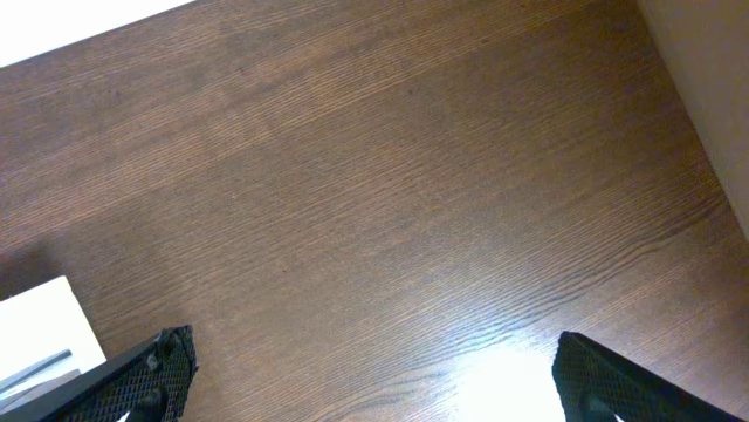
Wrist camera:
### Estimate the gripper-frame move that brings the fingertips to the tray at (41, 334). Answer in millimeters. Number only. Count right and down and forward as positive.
-273, 152, 166

